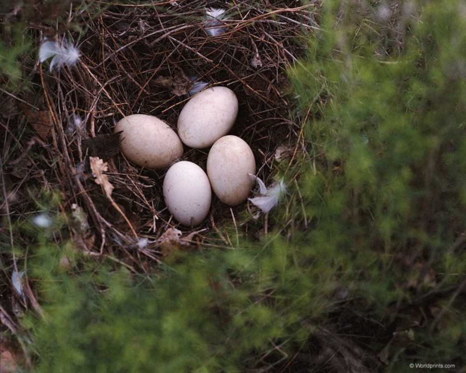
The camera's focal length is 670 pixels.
Can you tell how far the egg clutch at (195, 135) is from the camera? Round it. Use a full sentence.
Answer: The distance between the lens and the egg clutch at (195, 135) is 0.71 m.
How far does the white egg at (231, 169) extend at its longest? Round it. Use a full sentence.
Answer: End to end, the white egg at (231, 169) spans about 0.07 m.
Not the length, the width: how wide is the white egg at (231, 169)? Round it. Use a full sentence.
Answer: In reality, the white egg at (231, 169) is 0.05 m wide.
